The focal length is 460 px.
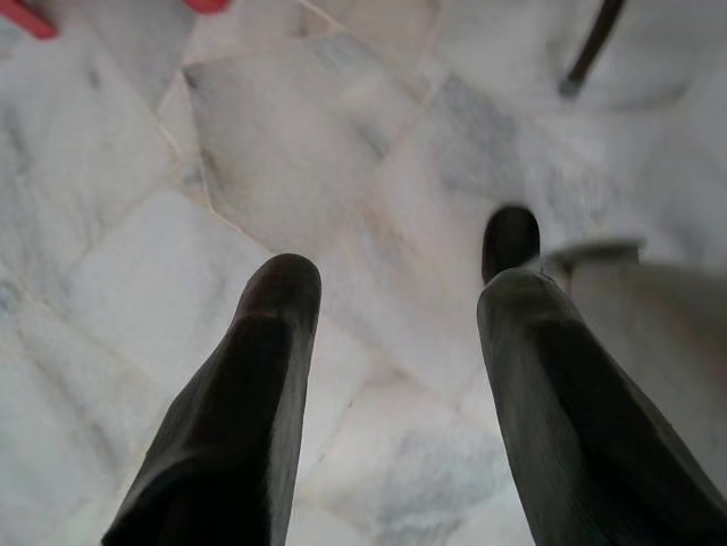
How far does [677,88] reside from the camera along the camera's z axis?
0.557m

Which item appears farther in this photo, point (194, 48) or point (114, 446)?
point (114, 446)

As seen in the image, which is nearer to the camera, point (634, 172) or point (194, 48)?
point (634, 172)

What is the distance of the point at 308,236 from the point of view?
0.661 metres

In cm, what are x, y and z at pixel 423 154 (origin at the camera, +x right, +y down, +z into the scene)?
(7.9, -15.8, 62.1)

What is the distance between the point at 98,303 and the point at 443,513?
2.036 ft

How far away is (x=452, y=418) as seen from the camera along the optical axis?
25.70 inches

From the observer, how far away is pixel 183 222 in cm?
69.2

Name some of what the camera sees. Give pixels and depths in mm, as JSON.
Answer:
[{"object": "pale marble tile floor", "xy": [136, 205], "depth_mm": 704}]

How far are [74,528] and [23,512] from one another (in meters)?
0.104

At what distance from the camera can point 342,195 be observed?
646 mm

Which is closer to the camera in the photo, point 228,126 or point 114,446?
point 228,126

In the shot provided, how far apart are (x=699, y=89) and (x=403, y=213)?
1.264 feet

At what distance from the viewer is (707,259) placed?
0.573 m

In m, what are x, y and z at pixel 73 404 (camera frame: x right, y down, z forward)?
(-0.483, 0.219, 0.768)

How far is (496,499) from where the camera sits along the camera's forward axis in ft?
2.148

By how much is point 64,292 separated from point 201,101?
382 mm

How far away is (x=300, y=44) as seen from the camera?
0.637m
